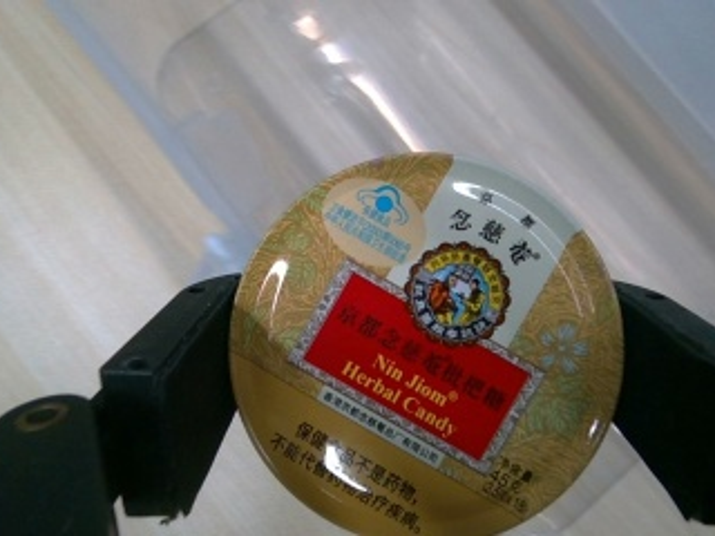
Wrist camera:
The real-world distance between the spot at pixel (112, 103) and the round candy tin at (427, 340) is approximately 24 cm.
The estimated depth of the round candy tin at (427, 340) from the camera is 7 cm.
In camera coordinates, the spot at pixel (407, 391) has a depth of 7 cm.
